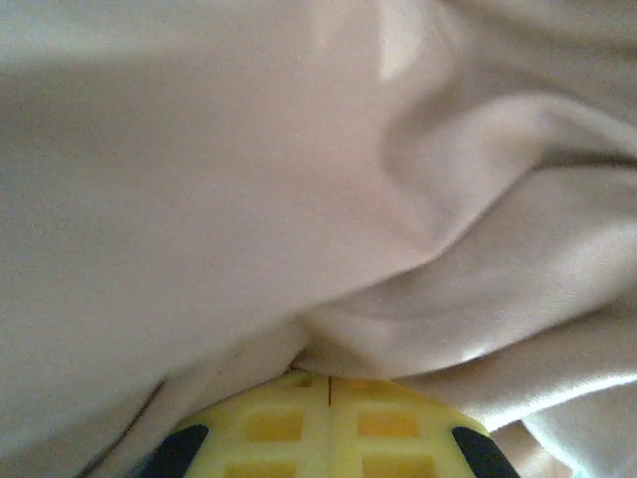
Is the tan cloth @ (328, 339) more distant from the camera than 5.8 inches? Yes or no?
no

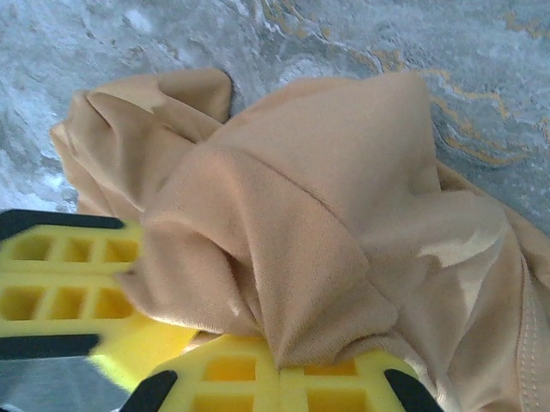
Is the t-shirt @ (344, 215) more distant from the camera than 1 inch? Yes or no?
yes

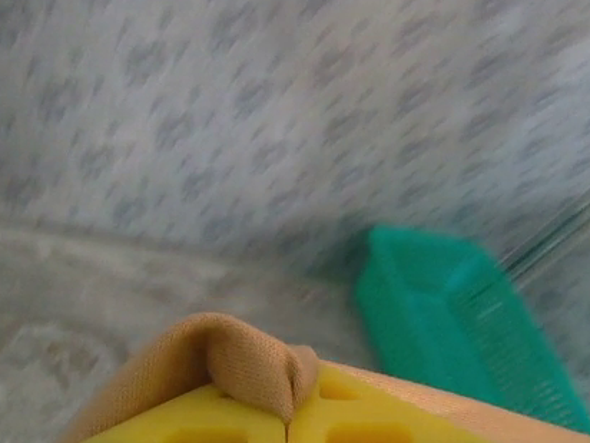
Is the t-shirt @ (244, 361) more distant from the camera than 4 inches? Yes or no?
no

